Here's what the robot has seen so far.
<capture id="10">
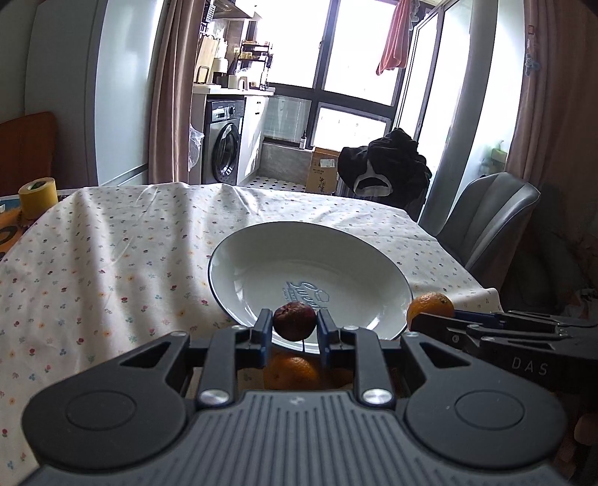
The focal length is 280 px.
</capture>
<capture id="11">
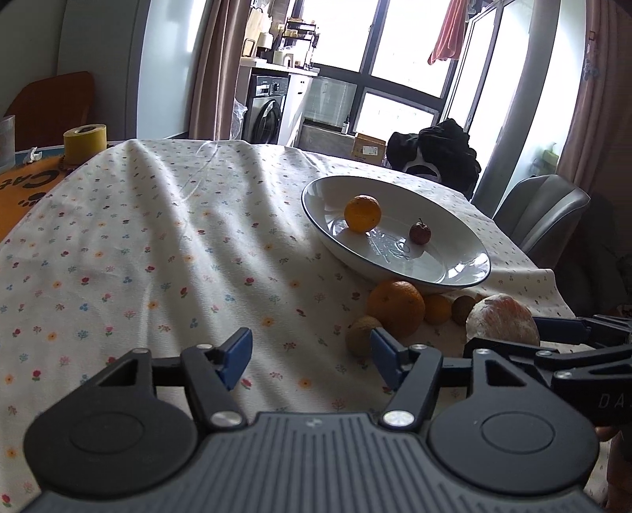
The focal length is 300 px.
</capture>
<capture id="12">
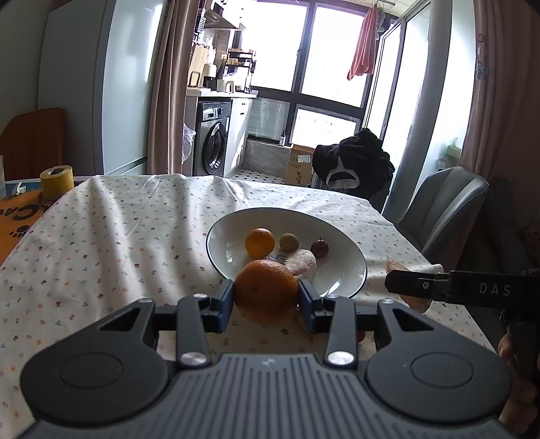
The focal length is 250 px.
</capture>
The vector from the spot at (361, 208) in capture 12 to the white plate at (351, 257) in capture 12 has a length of 27.7 centimetres.
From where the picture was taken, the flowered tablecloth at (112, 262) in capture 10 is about 27.1 centimetres away.
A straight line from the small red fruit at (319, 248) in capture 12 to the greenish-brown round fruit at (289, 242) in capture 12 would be 4.4 centimetres long.
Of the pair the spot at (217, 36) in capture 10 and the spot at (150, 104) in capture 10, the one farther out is the spot at (217, 36) in capture 10.
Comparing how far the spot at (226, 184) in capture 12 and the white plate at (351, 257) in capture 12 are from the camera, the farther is the spot at (226, 184) in capture 12.
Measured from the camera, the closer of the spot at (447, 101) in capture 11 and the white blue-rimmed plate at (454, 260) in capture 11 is the white blue-rimmed plate at (454, 260) in capture 11.
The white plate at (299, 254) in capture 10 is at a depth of 33.4 centimetres.
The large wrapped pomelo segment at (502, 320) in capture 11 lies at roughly 14.9 centimetres from the camera.
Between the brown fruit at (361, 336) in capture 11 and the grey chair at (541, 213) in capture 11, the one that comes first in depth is the brown fruit.
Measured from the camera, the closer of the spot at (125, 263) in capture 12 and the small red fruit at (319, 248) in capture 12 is the spot at (125, 263) in capture 12.
